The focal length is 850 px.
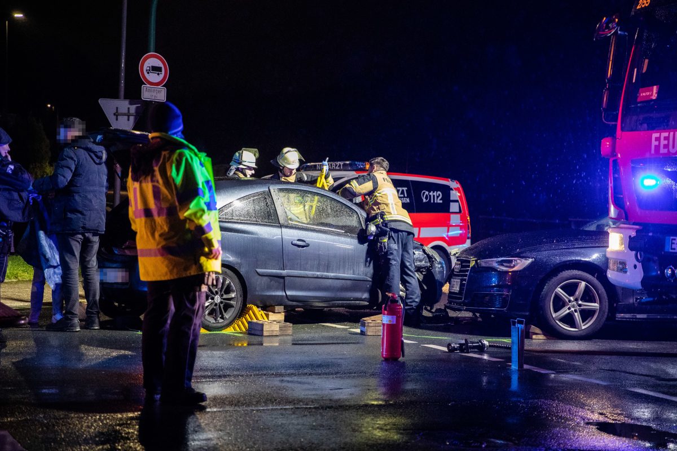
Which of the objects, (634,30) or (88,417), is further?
(634,30)

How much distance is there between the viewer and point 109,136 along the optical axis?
8242 millimetres

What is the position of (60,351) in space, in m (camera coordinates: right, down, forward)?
(-2.32, 1.05, 7.06)

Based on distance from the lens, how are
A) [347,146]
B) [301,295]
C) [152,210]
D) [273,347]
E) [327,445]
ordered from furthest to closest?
[347,146], [301,295], [273,347], [152,210], [327,445]

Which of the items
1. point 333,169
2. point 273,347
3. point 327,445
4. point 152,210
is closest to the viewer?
point 327,445

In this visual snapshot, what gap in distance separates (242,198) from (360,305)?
1.89 m

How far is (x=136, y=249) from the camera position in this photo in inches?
336

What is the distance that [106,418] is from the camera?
4625 millimetres

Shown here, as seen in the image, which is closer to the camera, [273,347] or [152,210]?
[152,210]

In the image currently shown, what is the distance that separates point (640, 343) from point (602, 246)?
42.9 inches

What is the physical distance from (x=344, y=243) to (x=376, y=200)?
628mm

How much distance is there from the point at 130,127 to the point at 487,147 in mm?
27196

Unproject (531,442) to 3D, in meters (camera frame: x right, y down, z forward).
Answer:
(1.00, 1.12, 4.39)

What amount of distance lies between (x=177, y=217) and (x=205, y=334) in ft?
12.3

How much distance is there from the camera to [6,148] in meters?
7.82

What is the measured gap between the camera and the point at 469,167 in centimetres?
3759

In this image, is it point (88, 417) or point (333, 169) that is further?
point (333, 169)

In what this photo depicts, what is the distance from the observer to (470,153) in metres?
38.2

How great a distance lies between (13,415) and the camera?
464 centimetres

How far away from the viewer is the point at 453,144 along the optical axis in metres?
38.6

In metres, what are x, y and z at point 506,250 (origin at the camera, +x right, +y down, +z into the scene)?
(1.85, 0.27, 9.34)

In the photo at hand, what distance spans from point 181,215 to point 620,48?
5790 mm

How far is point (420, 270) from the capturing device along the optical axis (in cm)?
1029
